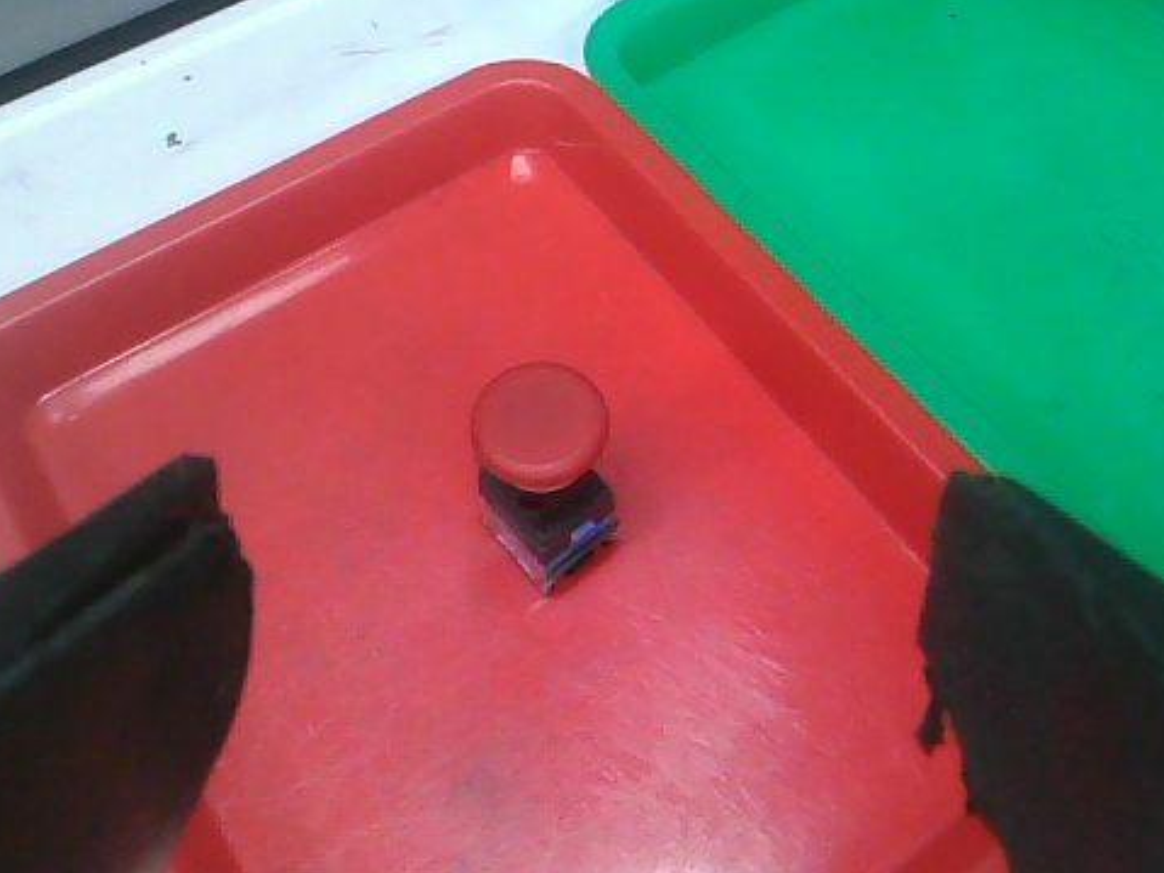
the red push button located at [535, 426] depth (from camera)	12.5 inches
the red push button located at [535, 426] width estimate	1.4 inches
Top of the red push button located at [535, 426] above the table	3.2 inches
